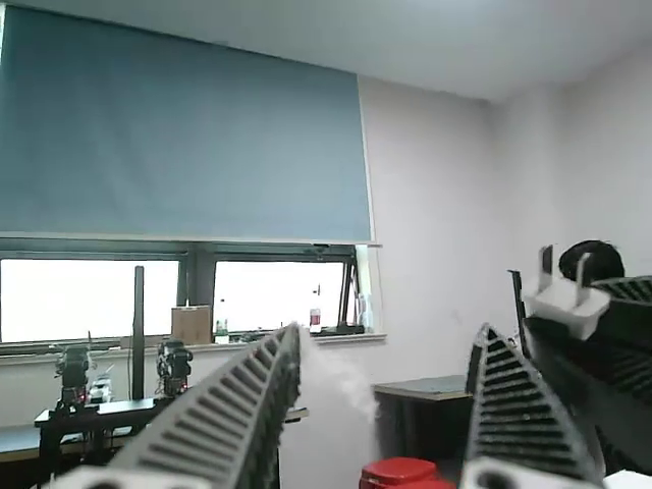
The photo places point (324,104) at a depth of seven feet.
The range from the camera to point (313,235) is seven feet.
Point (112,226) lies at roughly six feet from the camera.
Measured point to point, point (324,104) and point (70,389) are five feet apart.
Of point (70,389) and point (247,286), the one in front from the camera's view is point (70,389).
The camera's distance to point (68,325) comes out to six feet.
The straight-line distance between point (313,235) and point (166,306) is two feet.
